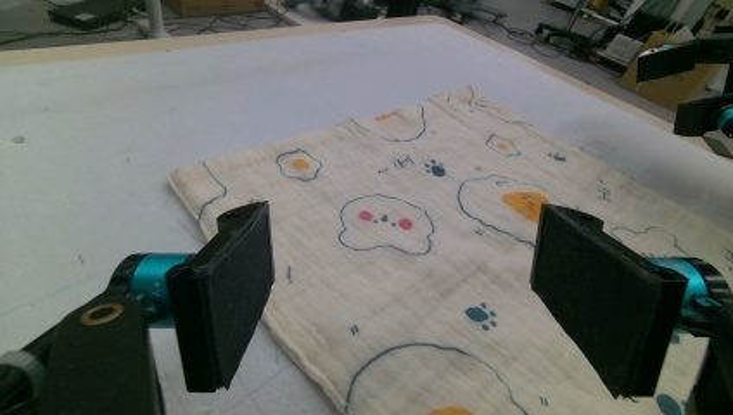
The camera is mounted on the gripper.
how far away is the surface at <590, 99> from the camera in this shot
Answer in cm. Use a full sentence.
From the lens, the surface at <590, 99> is about 44.2 centimeters away.
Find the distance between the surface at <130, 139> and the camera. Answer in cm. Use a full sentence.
The depth at the surface at <130, 139> is 22.4 centimeters.
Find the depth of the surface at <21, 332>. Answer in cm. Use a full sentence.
The estimated depth of the surface at <21, 332> from the camera is 13.4 centimeters.
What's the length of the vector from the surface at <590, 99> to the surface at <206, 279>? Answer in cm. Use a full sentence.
The surface at <206, 279> lies at a distance from the surface at <590, 99> of about 49.8 centimeters.
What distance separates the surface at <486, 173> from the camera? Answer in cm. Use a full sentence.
The distance between the lens and the surface at <486, 173> is 27.2 centimeters.
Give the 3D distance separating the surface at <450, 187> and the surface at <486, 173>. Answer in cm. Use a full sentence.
A straight line from the surface at <450, 187> to the surface at <486, 173> would be 4.0 centimeters long.
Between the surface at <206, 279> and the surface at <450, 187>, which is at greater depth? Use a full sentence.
When the surface at <206, 279> and the surface at <450, 187> are compared by camera distance, the farther is the surface at <450, 187>.
